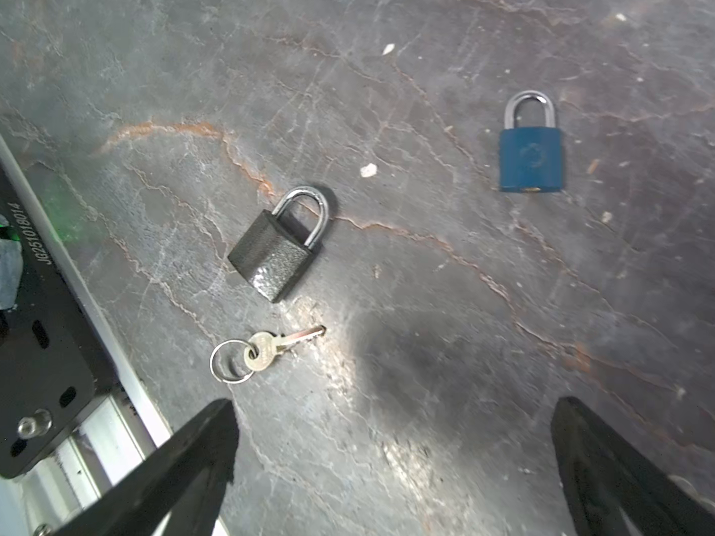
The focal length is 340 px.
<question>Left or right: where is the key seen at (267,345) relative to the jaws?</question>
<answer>left</answer>
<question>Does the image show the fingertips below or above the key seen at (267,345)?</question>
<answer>below</answer>
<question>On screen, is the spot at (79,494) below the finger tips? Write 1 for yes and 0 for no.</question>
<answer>1</answer>
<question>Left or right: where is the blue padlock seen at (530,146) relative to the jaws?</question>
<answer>right</answer>
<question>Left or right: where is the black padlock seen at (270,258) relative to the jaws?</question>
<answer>left</answer>
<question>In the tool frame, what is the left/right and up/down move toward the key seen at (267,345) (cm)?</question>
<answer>left by 5.9 cm, down by 3.1 cm</answer>
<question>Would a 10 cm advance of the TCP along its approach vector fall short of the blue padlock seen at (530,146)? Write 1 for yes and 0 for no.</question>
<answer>0</answer>
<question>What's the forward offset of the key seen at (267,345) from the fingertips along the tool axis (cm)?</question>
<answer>6.0 cm</answer>
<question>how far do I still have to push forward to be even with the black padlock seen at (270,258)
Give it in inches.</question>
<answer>2.8 in</answer>
